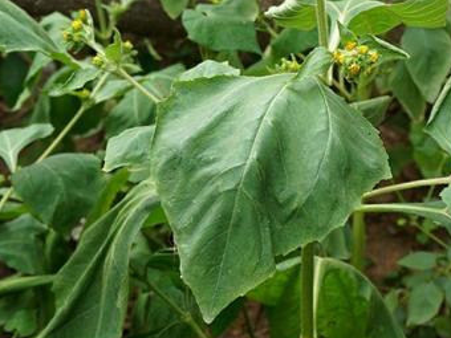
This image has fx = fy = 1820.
How wide is the drooping leaf at pixel column 256, row 172, so I know how far to open the claw? I need it in mm. A rough figure will do. Answer in JSON. -> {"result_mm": 113}
Between the drooping leaf at pixel column 256, row 172 and the green stem at pixel column 4, row 202, what's the distance? I need it in mm. A rough figure will do. Answer in JSON. -> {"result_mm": 322}
